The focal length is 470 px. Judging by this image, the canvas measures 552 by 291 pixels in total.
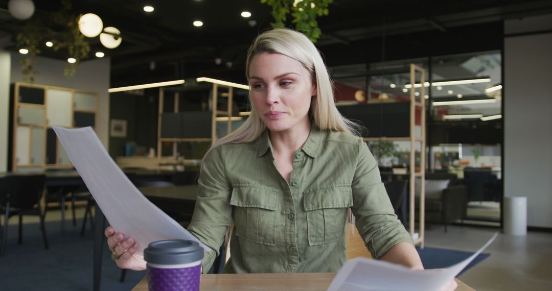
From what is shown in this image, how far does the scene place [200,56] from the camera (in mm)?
10258

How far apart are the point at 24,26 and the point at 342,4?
17.5ft

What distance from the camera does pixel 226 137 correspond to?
162 centimetres

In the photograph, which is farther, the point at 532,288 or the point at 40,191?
the point at 40,191

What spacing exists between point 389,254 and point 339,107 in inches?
229

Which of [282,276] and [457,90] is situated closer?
[282,276]

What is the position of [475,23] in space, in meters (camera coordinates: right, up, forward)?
(3.70, 2.26, 8.64)

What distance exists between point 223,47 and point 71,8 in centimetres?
306

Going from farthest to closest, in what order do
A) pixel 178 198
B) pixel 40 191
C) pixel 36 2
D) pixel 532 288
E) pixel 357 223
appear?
pixel 36 2 > pixel 40 191 > pixel 532 288 > pixel 178 198 > pixel 357 223

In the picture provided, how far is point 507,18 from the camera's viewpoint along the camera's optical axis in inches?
298

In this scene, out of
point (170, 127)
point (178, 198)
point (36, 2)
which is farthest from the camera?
point (170, 127)

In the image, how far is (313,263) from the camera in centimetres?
148

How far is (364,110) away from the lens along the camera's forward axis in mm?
6820

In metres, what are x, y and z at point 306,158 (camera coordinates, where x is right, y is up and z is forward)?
(0.10, -0.04, 1.55)

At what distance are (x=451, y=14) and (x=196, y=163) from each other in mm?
5057

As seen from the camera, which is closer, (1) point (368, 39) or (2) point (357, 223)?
(2) point (357, 223)

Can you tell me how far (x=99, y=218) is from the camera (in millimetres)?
3764

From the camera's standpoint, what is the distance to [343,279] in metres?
0.69

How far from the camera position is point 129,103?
50.4 feet

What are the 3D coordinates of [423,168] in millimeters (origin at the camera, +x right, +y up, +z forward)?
(1980, -305, 6250)

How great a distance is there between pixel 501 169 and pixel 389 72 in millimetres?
4022

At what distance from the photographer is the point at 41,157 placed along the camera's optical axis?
33.2 ft

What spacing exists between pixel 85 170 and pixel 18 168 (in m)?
10.1
